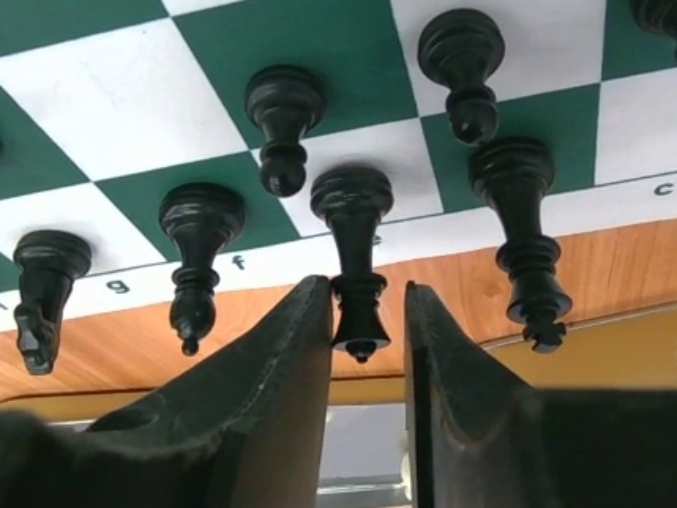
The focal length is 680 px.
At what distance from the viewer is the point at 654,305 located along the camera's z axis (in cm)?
22.0

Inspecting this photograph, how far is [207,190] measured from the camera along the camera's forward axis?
15.6cm

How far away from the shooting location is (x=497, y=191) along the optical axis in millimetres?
146

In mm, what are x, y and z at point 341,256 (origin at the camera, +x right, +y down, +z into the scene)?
(1, 0, 146)

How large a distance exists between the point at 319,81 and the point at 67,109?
50 mm

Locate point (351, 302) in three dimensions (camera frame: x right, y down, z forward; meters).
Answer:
(0.003, 0.009, 0.137)

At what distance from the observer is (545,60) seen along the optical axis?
0.409 ft

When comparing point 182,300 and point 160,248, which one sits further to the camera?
point 160,248

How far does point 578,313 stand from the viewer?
8.78 inches

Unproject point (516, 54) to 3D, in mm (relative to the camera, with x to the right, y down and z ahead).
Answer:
(34, -38, 124)

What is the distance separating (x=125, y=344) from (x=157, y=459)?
0.624 ft

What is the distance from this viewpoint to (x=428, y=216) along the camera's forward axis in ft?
0.56

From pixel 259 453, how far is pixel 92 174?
0.09m

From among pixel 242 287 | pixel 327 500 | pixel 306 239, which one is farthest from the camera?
pixel 327 500

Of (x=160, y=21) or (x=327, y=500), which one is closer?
(x=160, y=21)

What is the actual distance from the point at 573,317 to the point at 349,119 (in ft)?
0.42

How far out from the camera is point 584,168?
15.4 centimetres

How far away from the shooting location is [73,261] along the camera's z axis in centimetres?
17.3

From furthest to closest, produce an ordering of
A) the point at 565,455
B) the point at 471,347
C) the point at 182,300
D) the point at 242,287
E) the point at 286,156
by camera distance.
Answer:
the point at 242,287 → the point at 182,300 → the point at 286,156 → the point at 471,347 → the point at 565,455

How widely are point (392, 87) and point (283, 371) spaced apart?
61mm

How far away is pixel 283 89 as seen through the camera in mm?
125

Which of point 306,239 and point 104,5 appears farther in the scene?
point 306,239
